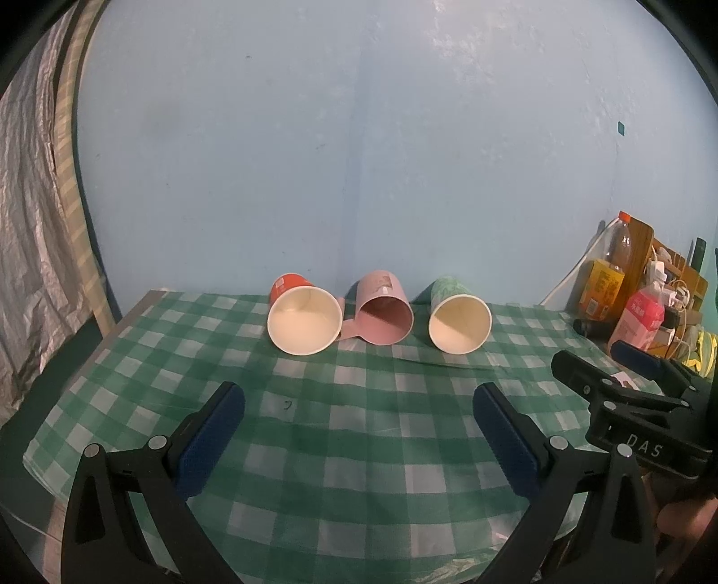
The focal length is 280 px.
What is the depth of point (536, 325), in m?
0.450
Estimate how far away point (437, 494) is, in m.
0.185
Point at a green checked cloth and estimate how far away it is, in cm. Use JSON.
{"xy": [359, 449], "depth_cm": 22.3}
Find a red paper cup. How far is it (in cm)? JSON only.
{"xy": [303, 316], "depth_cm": 35.0}
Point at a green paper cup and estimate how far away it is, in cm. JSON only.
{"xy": [458, 316], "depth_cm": 39.6}
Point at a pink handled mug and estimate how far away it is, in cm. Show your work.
Pixel: (384, 312)
Opposite edges: (355, 303), (413, 313)
Apparent span = √((413 − 355)² + (313 − 303)²) = 59 px
Real span ≈ 7.6 cm
Depth = focal length × real span ÷ apparent span = 280 × 7.6 ÷ 59 = 36.1 cm
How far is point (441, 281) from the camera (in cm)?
42.5
